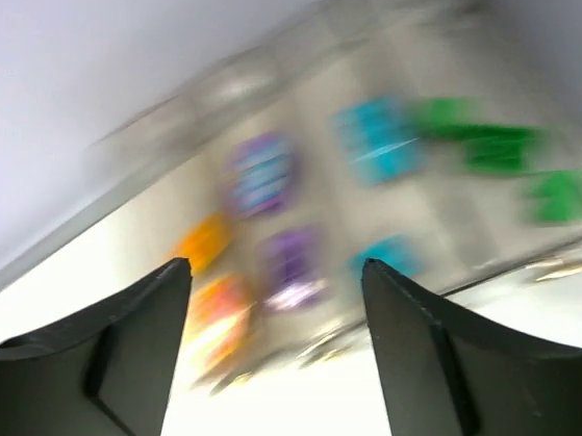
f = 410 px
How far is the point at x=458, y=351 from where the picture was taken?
About 2.8 inches.
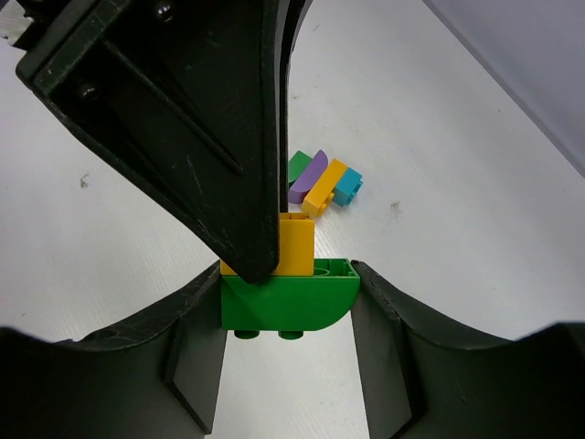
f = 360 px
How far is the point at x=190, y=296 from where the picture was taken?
About 4.1 inches.
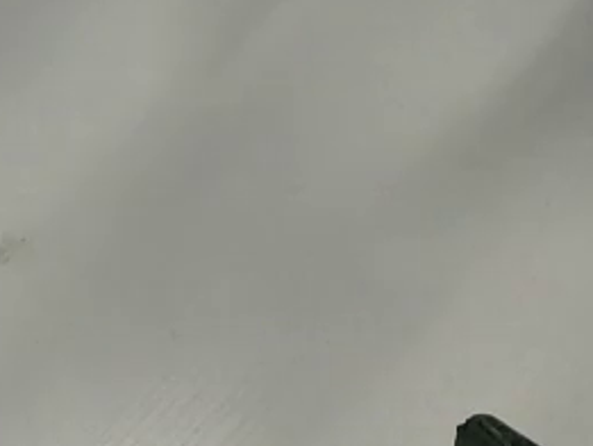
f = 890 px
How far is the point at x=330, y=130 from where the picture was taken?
About 15.5 inches.
